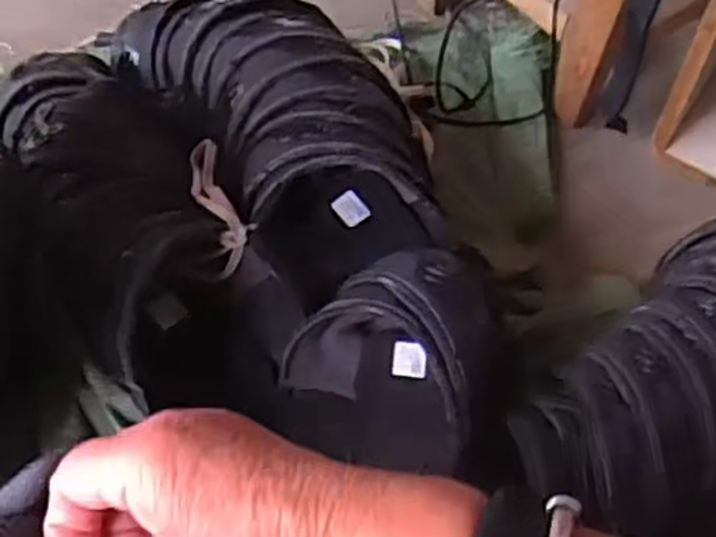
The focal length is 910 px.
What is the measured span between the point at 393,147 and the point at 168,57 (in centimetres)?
25.1

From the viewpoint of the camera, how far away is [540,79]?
1.04m

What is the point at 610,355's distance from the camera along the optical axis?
27.56 inches

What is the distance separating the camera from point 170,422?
29.9 centimetres

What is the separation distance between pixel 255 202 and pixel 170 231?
0.07m

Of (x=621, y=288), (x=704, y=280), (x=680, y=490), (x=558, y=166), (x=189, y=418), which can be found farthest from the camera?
(x=558, y=166)

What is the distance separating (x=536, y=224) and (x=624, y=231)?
0.519 ft

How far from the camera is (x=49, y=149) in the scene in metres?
0.82

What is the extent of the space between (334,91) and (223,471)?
53.2 cm

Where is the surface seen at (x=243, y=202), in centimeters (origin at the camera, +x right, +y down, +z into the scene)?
(-9.4, -5.4, 74.8)

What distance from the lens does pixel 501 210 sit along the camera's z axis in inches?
34.58

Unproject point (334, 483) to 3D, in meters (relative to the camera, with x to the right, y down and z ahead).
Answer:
(-0.007, 0.065, 0.278)

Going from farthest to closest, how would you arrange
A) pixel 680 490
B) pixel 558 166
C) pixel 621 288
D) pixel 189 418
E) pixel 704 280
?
pixel 558 166
pixel 621 288
pixel 704 280
pixel 680 490
pixel 189 418

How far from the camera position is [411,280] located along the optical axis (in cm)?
68.3

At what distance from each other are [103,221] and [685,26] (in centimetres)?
59.3

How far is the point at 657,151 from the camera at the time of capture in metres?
0.98

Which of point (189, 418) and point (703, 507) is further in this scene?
point (703, 507)

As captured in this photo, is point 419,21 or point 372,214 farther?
point 419,21

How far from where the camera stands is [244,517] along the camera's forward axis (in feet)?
0.89

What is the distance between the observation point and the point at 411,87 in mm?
1021

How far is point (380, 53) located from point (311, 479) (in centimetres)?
83.6

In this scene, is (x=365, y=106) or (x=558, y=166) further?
(x=558, y=166)

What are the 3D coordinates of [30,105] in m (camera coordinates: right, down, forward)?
(-0.300, -0.150, 0.833)
